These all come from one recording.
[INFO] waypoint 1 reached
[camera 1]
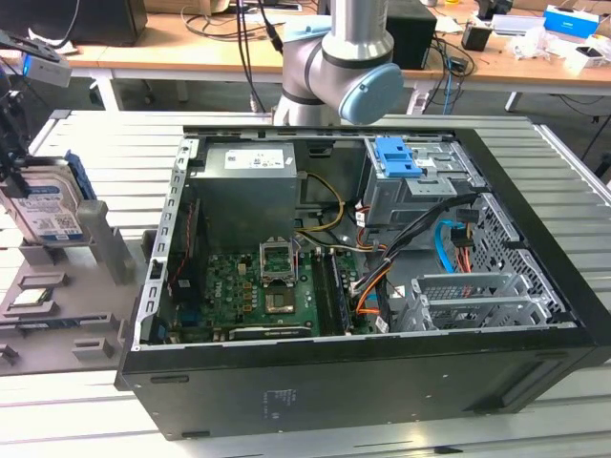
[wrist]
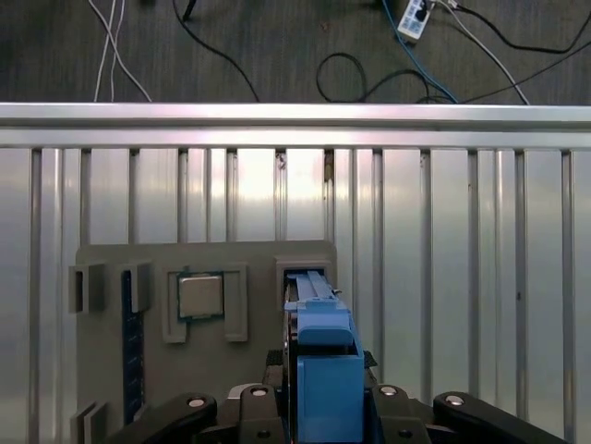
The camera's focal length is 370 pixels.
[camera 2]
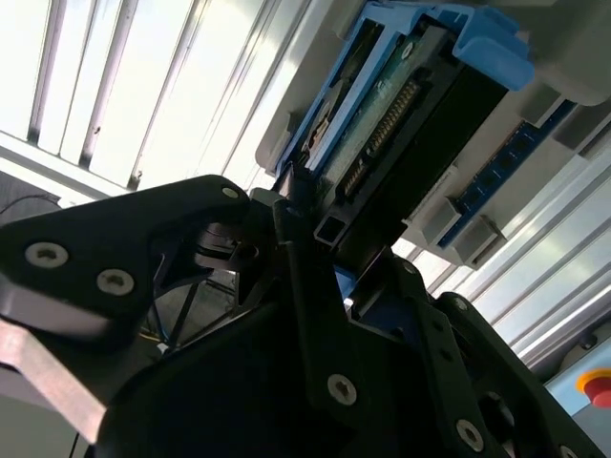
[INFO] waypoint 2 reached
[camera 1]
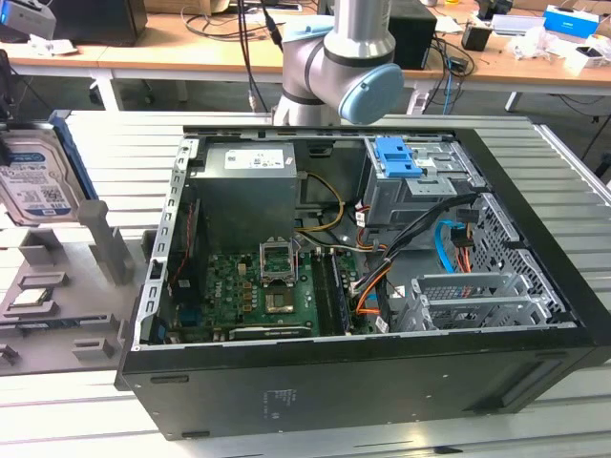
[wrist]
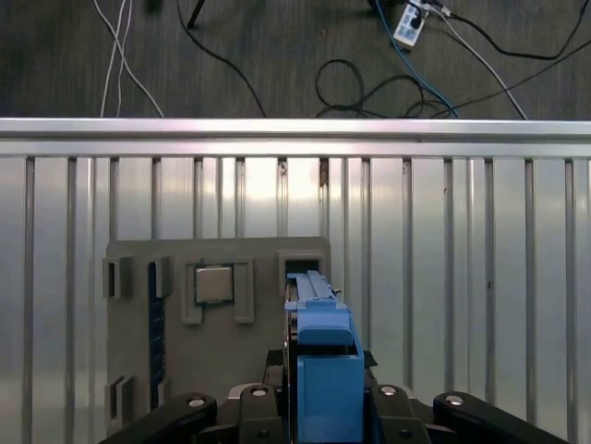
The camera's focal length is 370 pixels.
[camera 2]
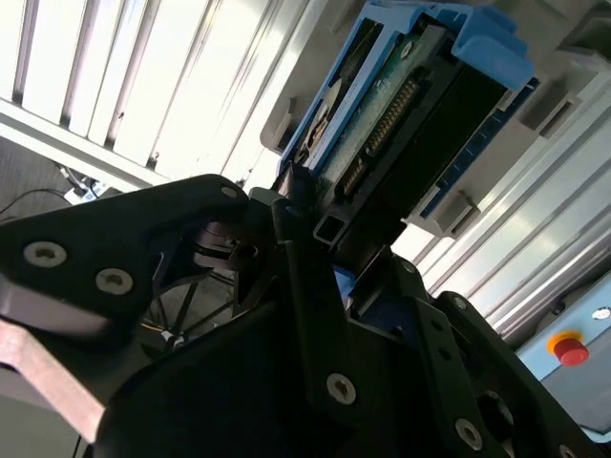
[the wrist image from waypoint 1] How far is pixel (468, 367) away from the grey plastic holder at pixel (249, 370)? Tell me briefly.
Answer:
18.1 cm
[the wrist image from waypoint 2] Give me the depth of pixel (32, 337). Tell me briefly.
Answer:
Roughly 34.4 cm.
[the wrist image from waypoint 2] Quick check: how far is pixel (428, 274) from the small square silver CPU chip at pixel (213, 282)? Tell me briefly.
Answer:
Roughly 20.3 cm.
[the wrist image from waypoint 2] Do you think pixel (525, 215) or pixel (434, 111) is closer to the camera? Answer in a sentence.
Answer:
Pixel (525, 215) is the nearer one.
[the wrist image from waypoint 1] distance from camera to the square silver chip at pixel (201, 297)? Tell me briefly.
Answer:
Roughly 28.1 cm.
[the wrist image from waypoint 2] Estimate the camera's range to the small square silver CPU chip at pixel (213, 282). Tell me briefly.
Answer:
Roughly 33.0 cm.
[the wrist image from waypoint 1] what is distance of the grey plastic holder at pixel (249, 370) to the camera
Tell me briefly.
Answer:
About 28.8 cm from the camera.
